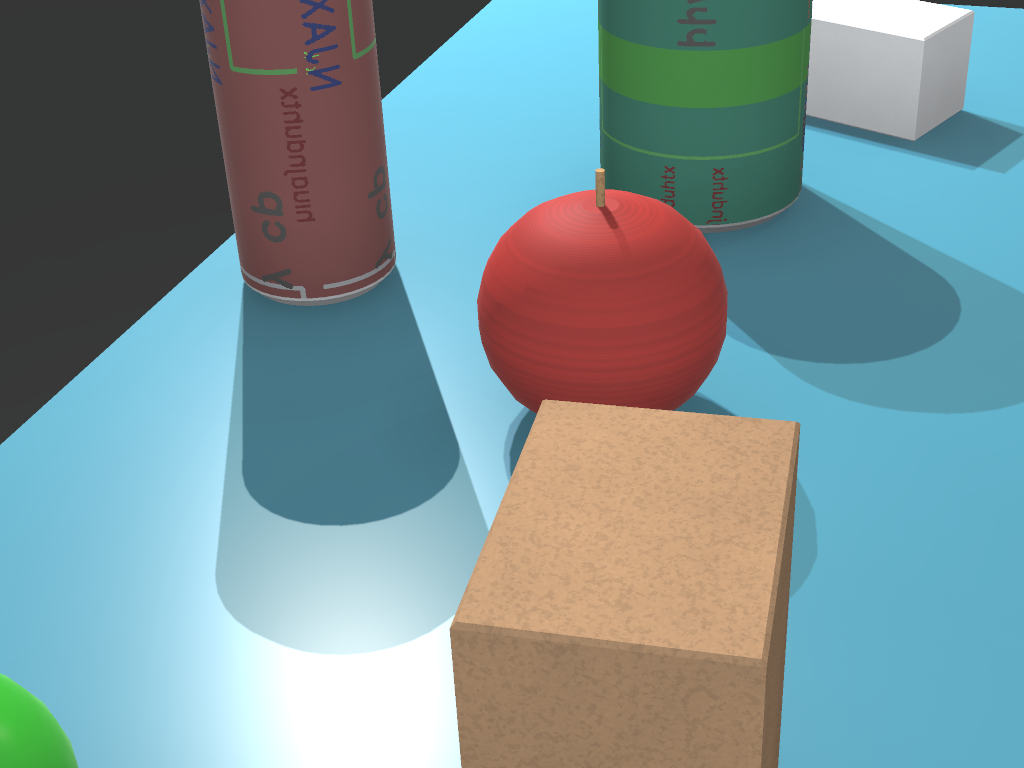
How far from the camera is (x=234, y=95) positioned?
0.470 metres

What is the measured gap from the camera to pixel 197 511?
40.9 cm

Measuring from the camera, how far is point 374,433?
0.438 meters

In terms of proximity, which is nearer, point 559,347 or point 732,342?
point 559,347

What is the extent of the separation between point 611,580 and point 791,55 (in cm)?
32.5

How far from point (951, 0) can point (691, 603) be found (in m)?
2.858

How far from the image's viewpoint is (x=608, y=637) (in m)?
0.220

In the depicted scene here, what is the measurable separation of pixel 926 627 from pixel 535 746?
15.5 centimetres

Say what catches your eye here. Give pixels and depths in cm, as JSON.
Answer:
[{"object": "box", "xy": [888, 64], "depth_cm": 59.3}]

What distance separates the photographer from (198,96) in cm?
260.4

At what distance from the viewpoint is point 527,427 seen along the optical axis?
0.437m

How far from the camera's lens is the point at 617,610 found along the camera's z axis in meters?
0.225

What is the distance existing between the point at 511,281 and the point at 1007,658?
0.156 meters

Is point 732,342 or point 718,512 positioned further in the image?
point 732,342

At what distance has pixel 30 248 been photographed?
2.120 metres

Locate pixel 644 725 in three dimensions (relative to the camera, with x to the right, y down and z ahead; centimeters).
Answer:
(2.0, 5.1, 22.6)

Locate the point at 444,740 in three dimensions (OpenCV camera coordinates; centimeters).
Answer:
(-1.5, 7.8, 33.2)

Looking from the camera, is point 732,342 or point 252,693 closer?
point 252,693
